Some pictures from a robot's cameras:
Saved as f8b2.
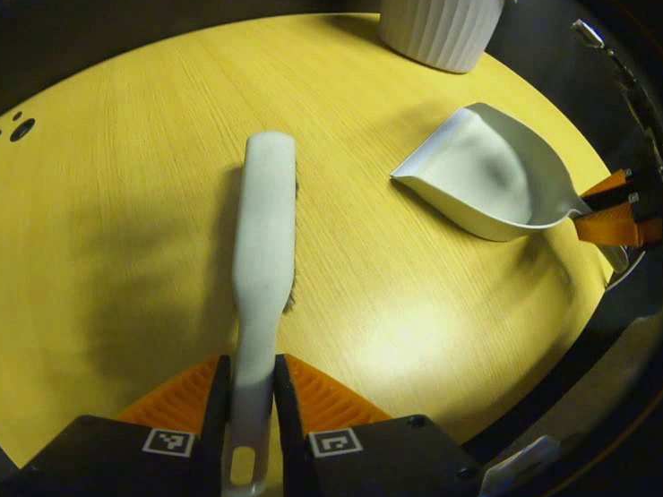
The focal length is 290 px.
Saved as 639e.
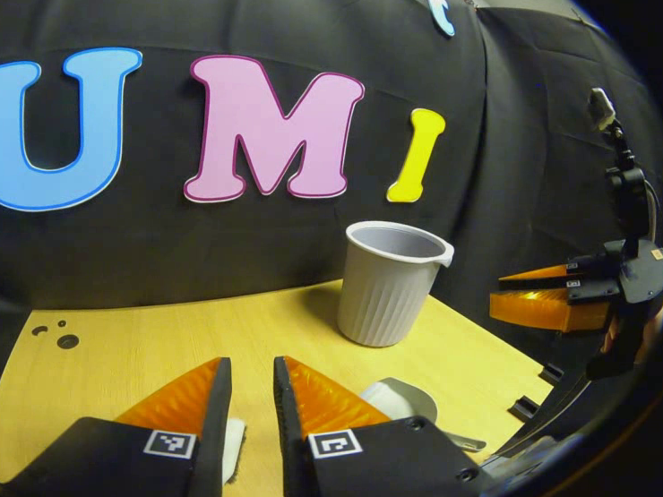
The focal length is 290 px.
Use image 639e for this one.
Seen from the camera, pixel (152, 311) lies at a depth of 528mm.
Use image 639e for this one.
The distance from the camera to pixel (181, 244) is 438mm.
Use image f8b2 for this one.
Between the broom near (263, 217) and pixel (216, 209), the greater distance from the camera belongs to pixel (216, 209).
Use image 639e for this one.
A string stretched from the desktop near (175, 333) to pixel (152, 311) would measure 92mm.
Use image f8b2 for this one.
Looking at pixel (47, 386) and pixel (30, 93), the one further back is pixel (30, 93).
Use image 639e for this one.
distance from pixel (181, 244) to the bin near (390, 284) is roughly 369mm
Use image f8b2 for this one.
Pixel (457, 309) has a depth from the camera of 220mm.
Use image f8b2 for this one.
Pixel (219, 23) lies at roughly 307mm from the camera.
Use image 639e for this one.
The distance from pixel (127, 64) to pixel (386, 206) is 604mm.
